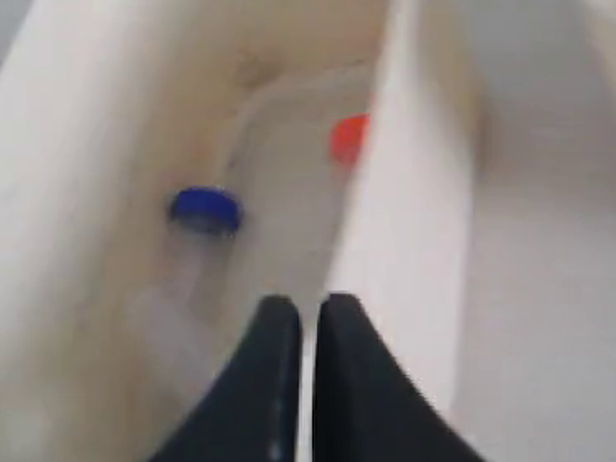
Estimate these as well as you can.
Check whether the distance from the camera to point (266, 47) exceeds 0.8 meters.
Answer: Nope
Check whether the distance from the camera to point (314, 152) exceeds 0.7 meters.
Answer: Nope
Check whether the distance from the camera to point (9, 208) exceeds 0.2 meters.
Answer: Yep
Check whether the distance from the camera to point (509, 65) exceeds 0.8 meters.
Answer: Nope
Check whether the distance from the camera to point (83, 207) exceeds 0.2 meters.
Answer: Yep
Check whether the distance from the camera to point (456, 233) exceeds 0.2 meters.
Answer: Yep
